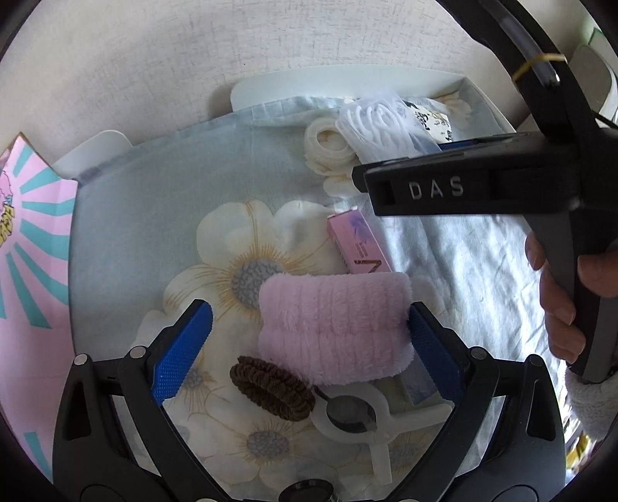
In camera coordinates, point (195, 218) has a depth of 142 mm.
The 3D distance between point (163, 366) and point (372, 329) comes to 88 mm.
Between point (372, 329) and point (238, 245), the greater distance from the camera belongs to point (238, 245).
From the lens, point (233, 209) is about 146 mm away.
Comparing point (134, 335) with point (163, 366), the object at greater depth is point (134, 335).
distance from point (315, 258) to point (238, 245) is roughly 48 mm
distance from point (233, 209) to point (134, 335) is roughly 108 mm
